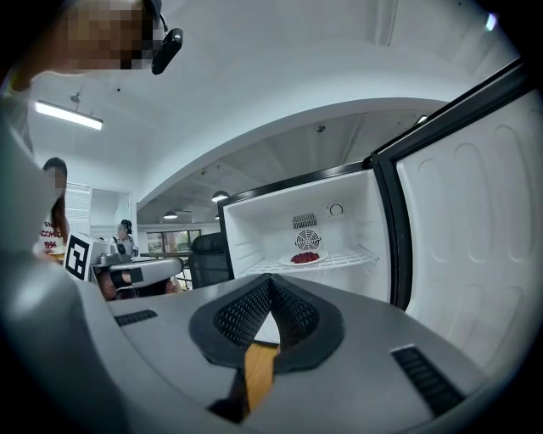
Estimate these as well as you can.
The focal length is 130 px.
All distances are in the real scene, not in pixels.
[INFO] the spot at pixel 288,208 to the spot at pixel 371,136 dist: 4.030 metres
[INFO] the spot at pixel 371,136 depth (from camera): 2.689 metres
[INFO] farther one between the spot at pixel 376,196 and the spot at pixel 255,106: The spot at pixel 255,106
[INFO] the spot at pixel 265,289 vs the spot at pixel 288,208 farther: The spot at pixel 288,208
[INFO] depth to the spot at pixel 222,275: 0.960 metres
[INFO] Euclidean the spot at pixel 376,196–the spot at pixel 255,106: 1.622 metres
